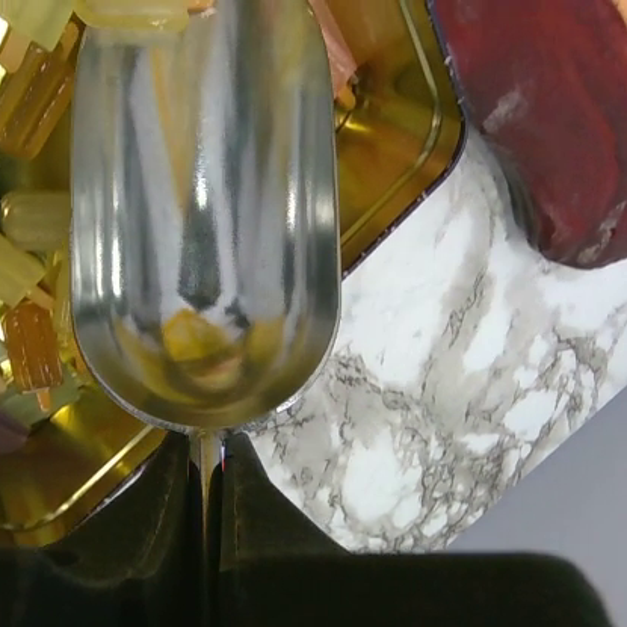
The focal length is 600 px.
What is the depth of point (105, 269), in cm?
12.1
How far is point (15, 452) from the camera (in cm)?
19.1
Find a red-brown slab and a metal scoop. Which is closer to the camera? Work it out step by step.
Red-brown slab: pixel (565, 121), depth ~ 21.1 cm
Metal scoop: pixel (201, 197), depth ~ 12.1 cm
Compare the depths: 12.1 < 21.1
Answer: metal scoop
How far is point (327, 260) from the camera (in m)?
0.13
